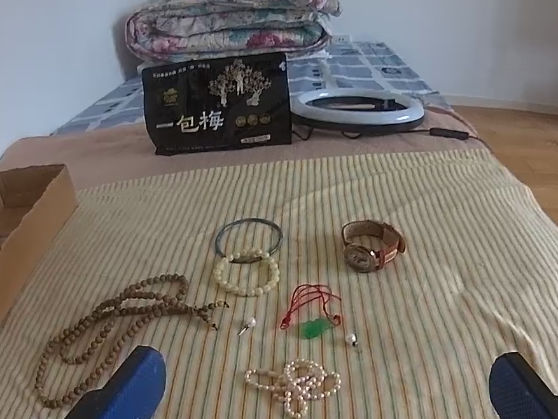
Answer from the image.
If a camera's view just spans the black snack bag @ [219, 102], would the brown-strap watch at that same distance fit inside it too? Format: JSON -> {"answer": "yes"}
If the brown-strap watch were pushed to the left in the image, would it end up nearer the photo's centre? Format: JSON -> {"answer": "yes"}
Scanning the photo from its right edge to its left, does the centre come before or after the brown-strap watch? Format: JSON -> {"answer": "after"}
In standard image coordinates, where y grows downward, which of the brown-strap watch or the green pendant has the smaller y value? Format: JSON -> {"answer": "the brown-strap watch"}
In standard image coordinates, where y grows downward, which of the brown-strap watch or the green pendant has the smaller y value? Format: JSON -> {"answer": "the brown-strap watch"}
